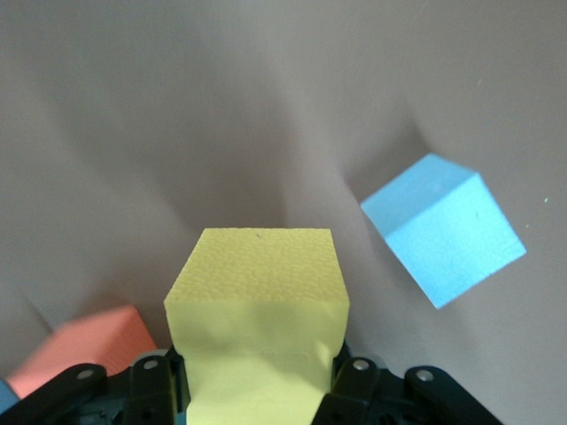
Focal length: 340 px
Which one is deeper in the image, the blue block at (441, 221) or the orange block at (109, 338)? That would be the orange block.
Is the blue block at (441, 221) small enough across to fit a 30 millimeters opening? Nope
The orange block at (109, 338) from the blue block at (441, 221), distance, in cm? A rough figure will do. That's roughly 23 centimeters.
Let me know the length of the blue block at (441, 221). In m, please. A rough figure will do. 0.08 meters or so.
